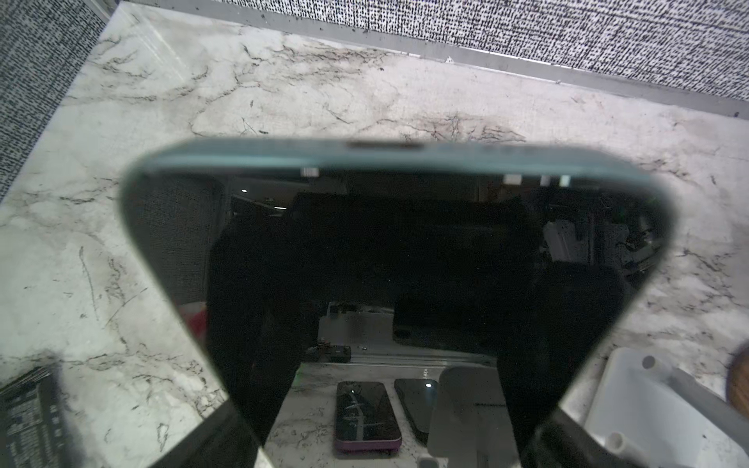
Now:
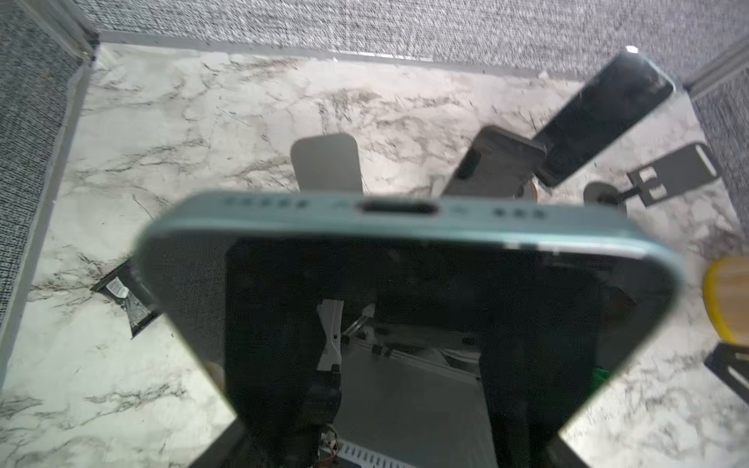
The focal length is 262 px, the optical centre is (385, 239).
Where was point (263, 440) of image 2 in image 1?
on the gripper
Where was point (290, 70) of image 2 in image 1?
[371, 69]
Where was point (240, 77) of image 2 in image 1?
[291, 72]
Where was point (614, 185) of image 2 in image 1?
out of view
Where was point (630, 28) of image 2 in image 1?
out of view
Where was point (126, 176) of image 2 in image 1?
[83, 214]
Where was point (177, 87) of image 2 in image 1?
[196, 79]
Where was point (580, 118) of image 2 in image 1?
out of view
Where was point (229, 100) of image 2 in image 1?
[265, 109]
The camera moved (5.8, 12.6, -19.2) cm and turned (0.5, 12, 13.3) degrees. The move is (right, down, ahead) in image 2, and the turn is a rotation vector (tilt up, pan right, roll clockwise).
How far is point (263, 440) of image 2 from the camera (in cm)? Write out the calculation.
Match in image 1: it moves with the camera, so can't triangulate
Depth by eye ≈ 6.4 cm
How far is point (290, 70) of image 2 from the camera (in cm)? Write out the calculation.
Match in image 1: (371, 69)
Lens distortion: small, but non-square pixels can throw off triangulation
Depth by eye ≈ 43.7 cm
